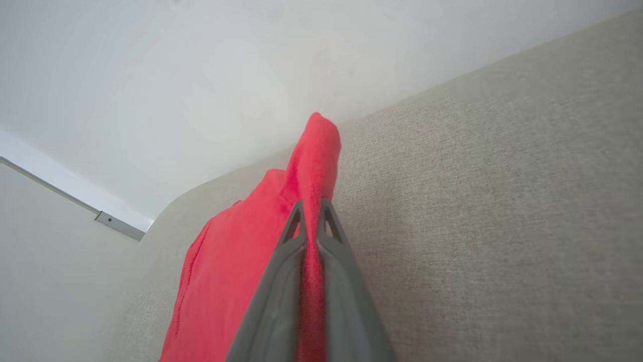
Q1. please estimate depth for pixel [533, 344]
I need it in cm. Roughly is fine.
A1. It's roughly 10 cm from the lens.

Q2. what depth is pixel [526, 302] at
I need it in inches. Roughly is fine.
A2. Maybe 4 in.

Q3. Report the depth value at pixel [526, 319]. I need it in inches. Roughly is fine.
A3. Roughly 4 in from the viewpoint.

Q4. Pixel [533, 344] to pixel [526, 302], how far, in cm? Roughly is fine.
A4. I get 2 cm.

